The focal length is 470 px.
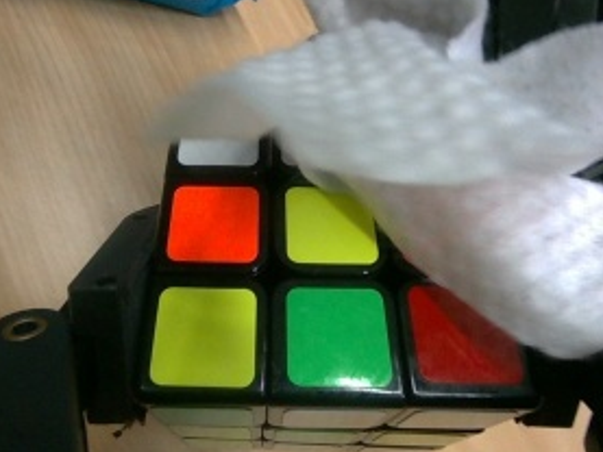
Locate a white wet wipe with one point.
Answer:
(477,153)

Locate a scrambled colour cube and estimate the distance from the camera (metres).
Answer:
(205, 337), 0.076 metres

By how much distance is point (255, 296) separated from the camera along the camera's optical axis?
3.19 inches

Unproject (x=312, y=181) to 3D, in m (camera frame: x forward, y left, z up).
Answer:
(0.094, -0.002, 0.009)

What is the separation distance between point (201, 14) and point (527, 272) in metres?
0.257

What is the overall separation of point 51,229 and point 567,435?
362 millimetres

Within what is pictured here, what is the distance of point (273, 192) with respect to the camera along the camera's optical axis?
9.3cm

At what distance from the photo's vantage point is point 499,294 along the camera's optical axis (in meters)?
0.076

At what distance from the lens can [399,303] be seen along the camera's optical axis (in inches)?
3.24

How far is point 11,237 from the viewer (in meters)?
0.147

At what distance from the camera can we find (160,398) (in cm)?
7.2

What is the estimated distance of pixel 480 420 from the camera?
0.080 meters

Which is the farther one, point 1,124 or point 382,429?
point 1,124

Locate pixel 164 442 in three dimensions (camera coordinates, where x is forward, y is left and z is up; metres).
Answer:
(0.153, 0.045, -0.071)

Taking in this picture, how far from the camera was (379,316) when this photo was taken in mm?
81

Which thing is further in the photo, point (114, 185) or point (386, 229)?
point (114, 185)

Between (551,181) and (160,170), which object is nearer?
(551,181)

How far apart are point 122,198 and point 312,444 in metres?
0.125

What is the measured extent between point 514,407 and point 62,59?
20.5 centimetres
